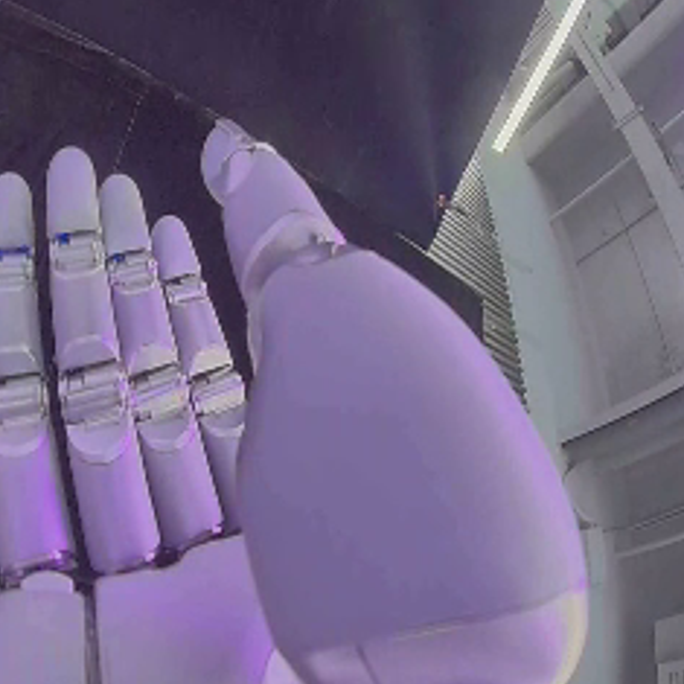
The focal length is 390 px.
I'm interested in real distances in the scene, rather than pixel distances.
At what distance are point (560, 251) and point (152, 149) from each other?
2.77 m

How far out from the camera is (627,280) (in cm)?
227.4

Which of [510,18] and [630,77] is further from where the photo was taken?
[630,77]

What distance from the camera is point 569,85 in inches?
102.37

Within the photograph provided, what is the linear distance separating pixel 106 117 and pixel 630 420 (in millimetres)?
2235

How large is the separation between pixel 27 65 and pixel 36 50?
1.75 inches

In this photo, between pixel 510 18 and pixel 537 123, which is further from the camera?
pixel 537 123

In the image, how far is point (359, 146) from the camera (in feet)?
3.39

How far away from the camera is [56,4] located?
592 mm

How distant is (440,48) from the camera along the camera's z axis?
89.5 centimetres

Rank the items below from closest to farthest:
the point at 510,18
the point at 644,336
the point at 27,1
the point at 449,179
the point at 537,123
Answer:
the point at 27,1, the point at 510,18, the point at 449,179, the point at 644,336, the point at 537,123

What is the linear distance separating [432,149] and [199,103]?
66.2 centimetres

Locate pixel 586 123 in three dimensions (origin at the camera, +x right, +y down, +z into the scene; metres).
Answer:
(1.902, -1.267, 2.501)

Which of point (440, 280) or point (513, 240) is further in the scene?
point (513, 240)

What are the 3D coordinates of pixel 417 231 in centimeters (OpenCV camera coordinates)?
(25.1, -28.5, 125.6)

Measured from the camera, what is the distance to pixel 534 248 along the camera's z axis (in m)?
2.30

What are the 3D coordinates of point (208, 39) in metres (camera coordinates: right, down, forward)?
(-0.300, -0.558, 0.757)

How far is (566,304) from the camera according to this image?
2363 millimetres

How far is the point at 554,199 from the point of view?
2.84 meters

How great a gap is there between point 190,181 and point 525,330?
166.4 cm

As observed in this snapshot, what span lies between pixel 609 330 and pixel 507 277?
1057mm

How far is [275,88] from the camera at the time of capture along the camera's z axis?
2.875 feet

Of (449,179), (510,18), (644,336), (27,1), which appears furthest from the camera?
(644,336)
